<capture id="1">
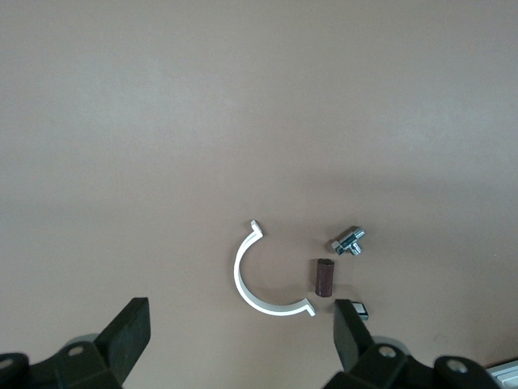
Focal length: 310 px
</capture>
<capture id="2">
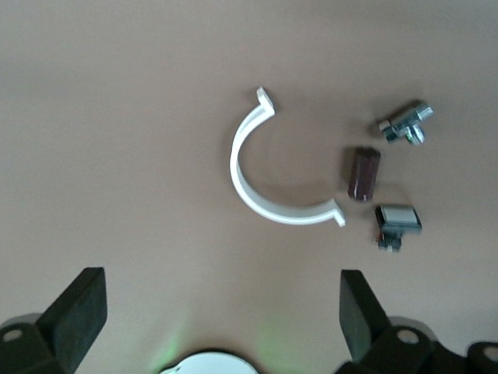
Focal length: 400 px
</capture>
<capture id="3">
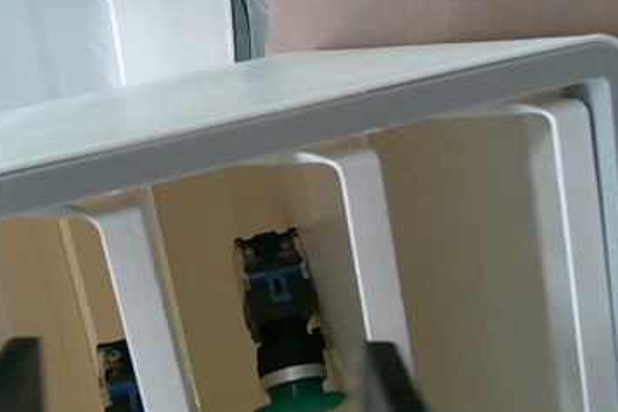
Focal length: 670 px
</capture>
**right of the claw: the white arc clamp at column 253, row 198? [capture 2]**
Yep.

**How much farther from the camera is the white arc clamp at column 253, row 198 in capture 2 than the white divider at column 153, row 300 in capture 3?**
317 millimetres.

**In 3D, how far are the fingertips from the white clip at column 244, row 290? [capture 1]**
407 millimetres.

